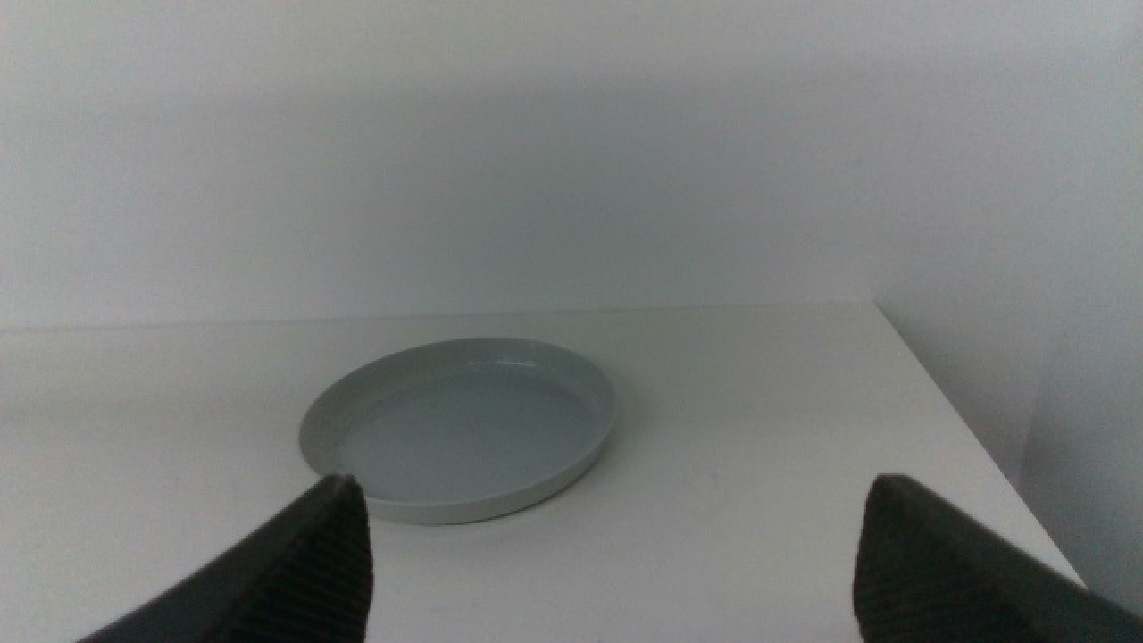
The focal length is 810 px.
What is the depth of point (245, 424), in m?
0.521
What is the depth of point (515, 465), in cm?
45.9
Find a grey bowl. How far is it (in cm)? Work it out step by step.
Position in the image: (467, 422)
Edge pixels: (303, 453), (614, 409)
Size in the image = √((614 - 303)² + (453 - 409)²) = 314 px
Real size ≈ 18.2 cm
Distance = focal length · real size / size in the image = 810 · 18.2 / 314 = 46.9 cm
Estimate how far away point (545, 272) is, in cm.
65.3
